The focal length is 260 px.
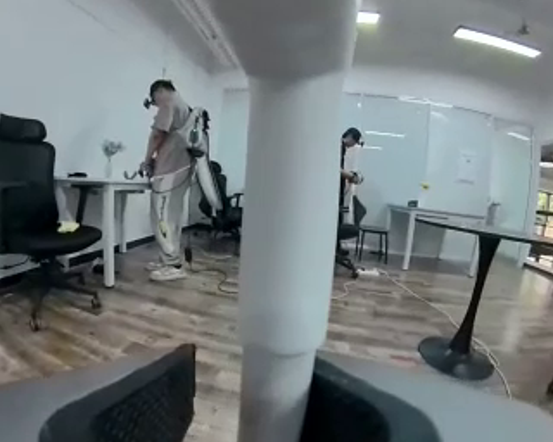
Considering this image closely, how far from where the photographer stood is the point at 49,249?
0.95 meters

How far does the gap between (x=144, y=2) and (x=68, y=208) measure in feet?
7.47

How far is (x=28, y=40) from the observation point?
3.392 feet

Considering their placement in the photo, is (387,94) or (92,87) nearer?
(92,87)

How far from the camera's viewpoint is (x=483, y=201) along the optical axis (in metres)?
3.59

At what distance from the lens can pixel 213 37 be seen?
113.16 inches

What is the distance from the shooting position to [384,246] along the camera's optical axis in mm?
3690

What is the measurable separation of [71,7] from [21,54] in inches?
24.07

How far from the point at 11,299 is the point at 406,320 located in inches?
97.78

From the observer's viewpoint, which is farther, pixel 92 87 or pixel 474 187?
pixel 474 187

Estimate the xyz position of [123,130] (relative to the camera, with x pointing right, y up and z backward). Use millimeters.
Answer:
(-1450, 881, -2180)

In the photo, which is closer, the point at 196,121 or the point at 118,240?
the point at 196,121

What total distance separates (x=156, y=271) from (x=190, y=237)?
1594 mm

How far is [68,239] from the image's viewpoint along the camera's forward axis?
106.9 centimetres

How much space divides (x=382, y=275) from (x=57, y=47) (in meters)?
3.44

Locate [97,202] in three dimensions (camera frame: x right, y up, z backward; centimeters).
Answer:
(-155.0, 15.9, -196.9)

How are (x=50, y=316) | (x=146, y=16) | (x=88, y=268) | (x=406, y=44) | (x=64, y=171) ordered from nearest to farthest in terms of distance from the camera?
(x=50, y=316) → (x=64, y=171) → (x=88, y=268) → (x=146, y=16) → (x=406, y=44)

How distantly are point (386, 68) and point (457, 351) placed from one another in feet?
12.74

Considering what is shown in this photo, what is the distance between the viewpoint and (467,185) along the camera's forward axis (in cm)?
359.4

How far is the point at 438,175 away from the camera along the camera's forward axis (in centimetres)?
363.6

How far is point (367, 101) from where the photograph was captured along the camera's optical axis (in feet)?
12.04

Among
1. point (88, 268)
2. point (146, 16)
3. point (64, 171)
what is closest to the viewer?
point (64, 171)

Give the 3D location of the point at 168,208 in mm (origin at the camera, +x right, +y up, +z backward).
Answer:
(-802, 97, -1844)
